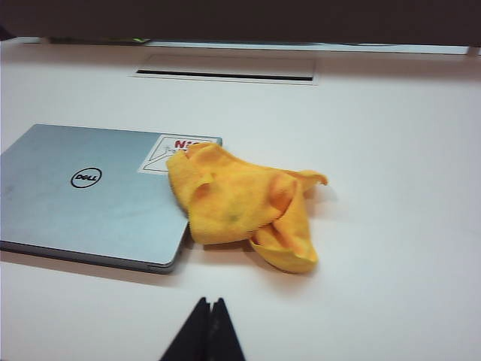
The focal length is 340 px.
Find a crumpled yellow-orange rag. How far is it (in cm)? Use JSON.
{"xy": [240, 207], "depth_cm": 37.8}
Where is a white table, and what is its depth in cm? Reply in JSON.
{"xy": [391, 150], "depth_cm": 49.5}
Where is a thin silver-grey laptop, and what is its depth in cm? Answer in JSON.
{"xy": [91, 195], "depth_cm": 43.6}
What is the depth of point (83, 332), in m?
0.327
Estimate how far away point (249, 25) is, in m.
0.741
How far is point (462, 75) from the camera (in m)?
0.640
